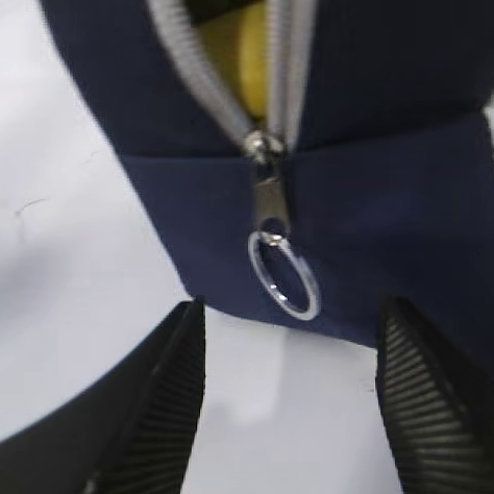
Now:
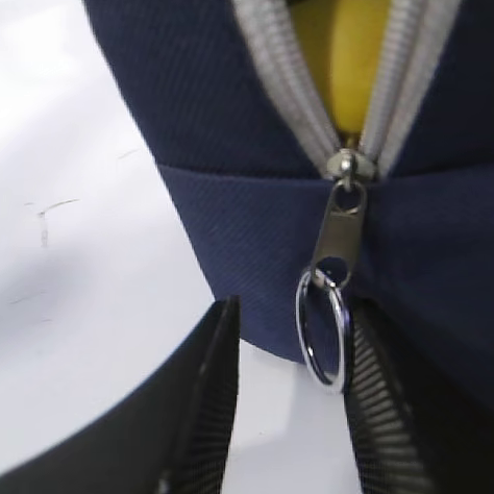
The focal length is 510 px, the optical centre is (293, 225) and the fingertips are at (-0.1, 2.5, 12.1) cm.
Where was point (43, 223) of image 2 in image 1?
[19, 221]
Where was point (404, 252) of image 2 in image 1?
[326, 209]
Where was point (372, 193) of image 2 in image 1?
[286, 165]
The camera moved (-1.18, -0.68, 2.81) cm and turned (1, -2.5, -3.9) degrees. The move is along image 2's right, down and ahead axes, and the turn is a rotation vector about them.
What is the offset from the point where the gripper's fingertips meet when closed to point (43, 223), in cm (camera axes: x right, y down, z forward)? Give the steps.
In image 1: (19, 221)
Lens distortion: small
With the camera's turn undone = (19, 221) rotated by (-1, 2.5, 3.9) degrees = (48, 212)
Parallax in y = 212 - 223 = -11 px
Pixels from centre = 212 - 225 = -13 px
Depth = (focal length · move down - pixels from centre · move ahead) / parallax = (510 · (-0.68) - (-13) · 2.81) / (-11) = (-346.8 - (-36.53)) / (-11) = -310.27 / (-11) = 28.2 cm
Right of the camera = (x - centre x) · depth / focal length = (43 - 293) · 28.2 / 510 = -13.8 cm
Down from the camera = (y - centre y) · depth / focal length = (223 - 225) · 28.2 / 510 = -0.1 cm
Offset = (right, down, depth) - fingertips = (-13.8, -0.1, 28.2) - (-0.1, 2.5, 12.1) = (-13.7, -2.6, 16.1) cm
Is that point where the fingertips would close? no
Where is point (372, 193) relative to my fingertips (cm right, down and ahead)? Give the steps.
In image 1: (286, 165)
Lens distortion: small
With the camera's turn undone = (286, 165) rotated by (-1, 2.5, 3.9) degrees = (312, 174)
Parallax in x = 312 - 372 = -60 px
Pixels from centre = 312 - 293 = 19 px
Depth = (focal length · move right - pixels from centre · move ahead) / parallax = (510 · (-1.18) - 19 · 2.81) / (-60) = (-601.8 - 53.39) / (-60) = -655.19 / (-60) = 10.9 cm
Right of the camera = (x - centre x) · depth / focal length = (372 - 293) · 10.9 / 510 = 1.7 cm
Down from the camera = (y - centre y) · depth / focal length = (193 - 225) · 10.9 / 510 = -0.7 cm
Offset = (right, down, depth) - fingertips = (1.7, -0.7, 10.9) - (-0.1, 2.5, 12.1) = (1.8, -3.2, -1.2) cm
Is that point where the fingertips would close? no
